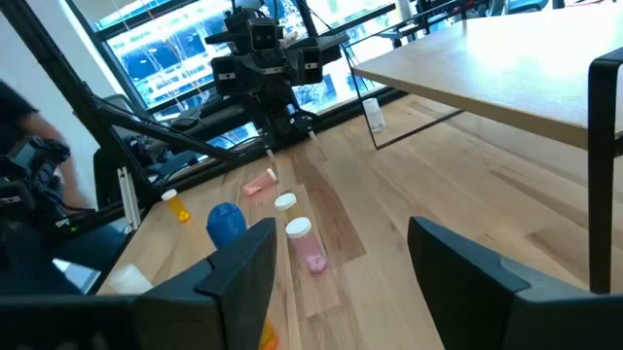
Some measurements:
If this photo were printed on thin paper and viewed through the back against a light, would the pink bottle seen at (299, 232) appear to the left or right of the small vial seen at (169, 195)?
left
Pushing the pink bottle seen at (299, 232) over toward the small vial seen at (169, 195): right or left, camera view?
left
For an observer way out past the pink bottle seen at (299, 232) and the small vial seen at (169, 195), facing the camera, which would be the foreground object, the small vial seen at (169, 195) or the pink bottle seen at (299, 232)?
the small vial
